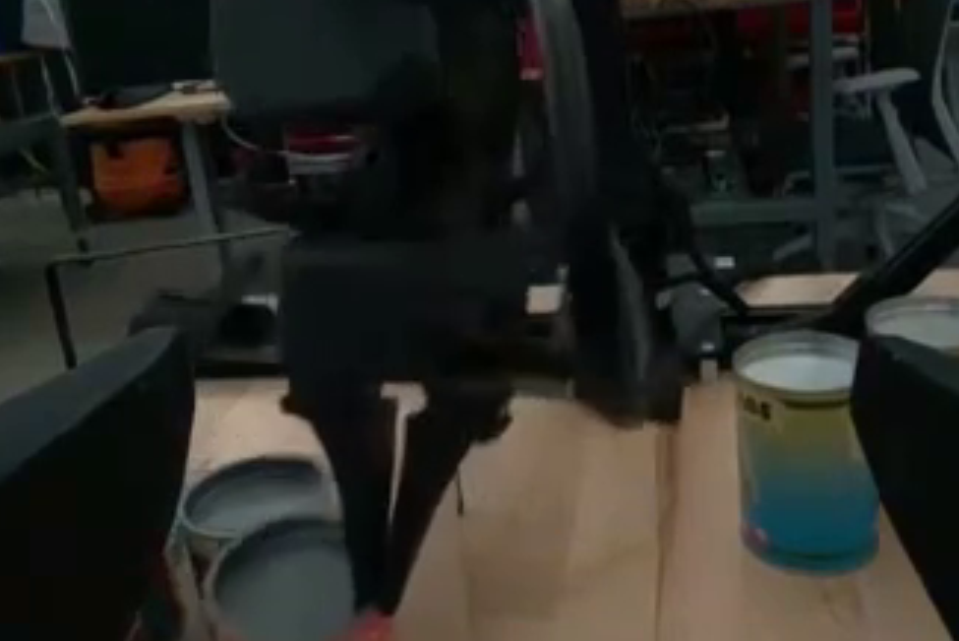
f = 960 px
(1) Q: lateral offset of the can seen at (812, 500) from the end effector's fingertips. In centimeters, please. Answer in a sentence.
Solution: The sideways correction needed to align the end effector with the can seen at (812, 500) is 15.5 cm to the right.
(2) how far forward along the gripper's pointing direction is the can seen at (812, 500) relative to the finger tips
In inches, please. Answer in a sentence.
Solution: Looking down the gripper's axis, the fingertips are behind the can seen at (812, 500) by 11.1 in.
